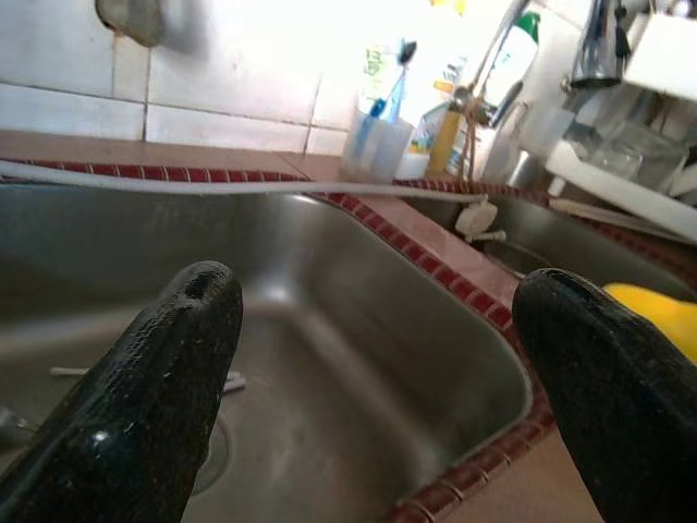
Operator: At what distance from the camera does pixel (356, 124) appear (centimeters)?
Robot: 48.5 cm.
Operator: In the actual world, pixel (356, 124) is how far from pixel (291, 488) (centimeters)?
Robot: 36.3 cm.
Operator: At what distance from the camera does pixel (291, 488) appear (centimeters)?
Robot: 34.2 cm.
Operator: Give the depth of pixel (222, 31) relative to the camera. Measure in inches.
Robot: 16.5 in.
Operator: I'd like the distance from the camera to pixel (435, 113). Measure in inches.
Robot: 21.5 in.
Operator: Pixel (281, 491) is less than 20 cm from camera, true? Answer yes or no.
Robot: No.
